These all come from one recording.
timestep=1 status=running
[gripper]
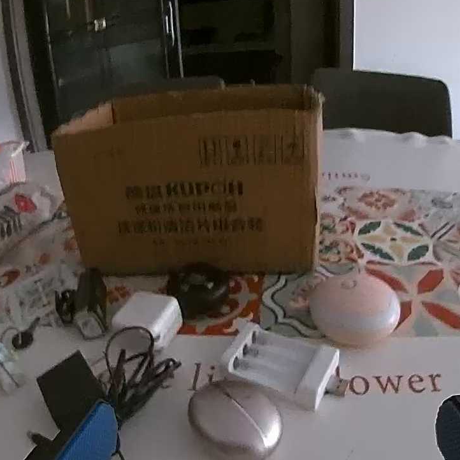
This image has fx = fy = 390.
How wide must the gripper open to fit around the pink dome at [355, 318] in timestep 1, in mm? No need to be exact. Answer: Maybe 70 mm.
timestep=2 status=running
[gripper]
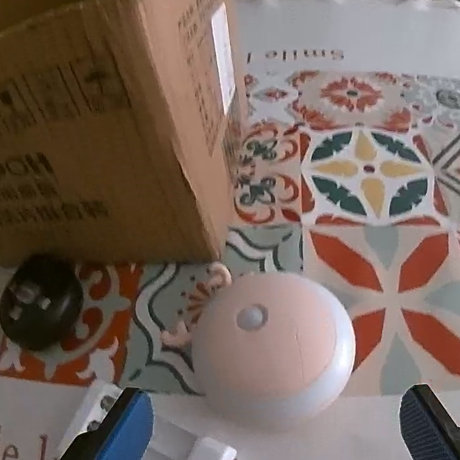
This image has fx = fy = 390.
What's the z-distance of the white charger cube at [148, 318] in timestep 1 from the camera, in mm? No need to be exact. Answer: I'd say 286 mm.
